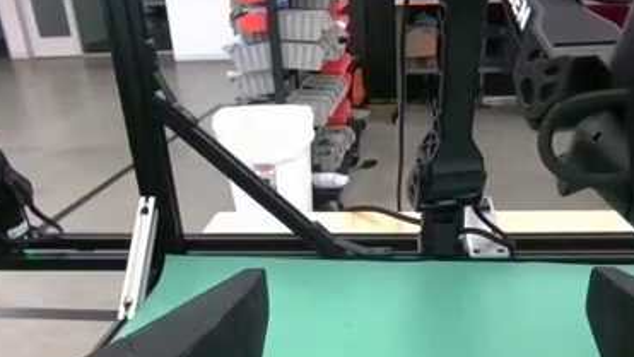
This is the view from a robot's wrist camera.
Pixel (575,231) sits 71.1 centimetres from the camera.
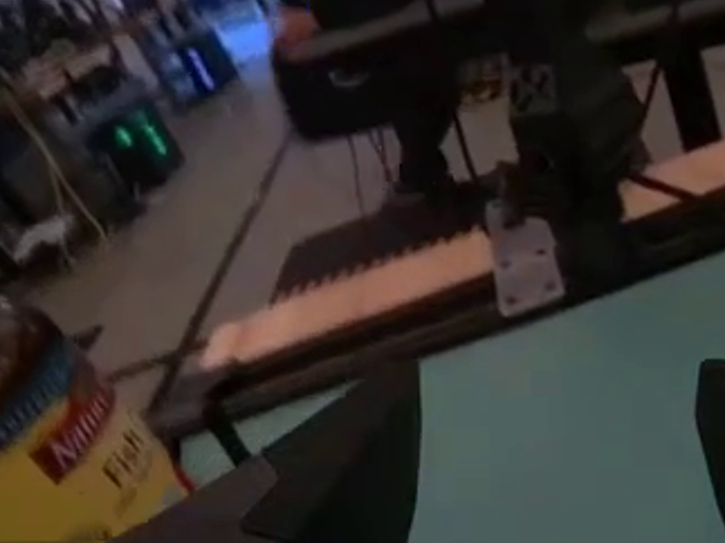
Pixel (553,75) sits 43.3 centimetres from the camera.
